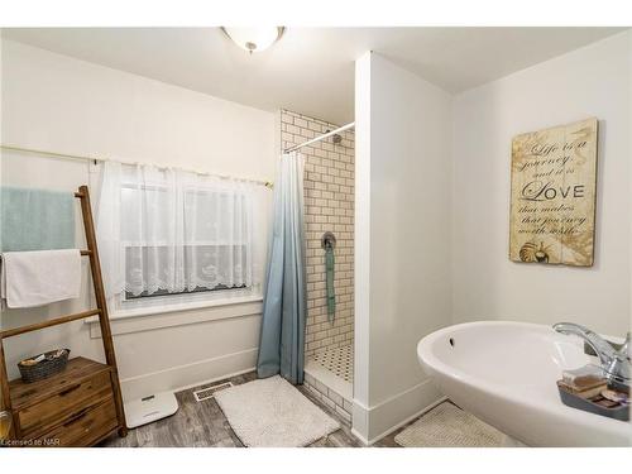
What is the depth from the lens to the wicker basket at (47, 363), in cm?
147.2
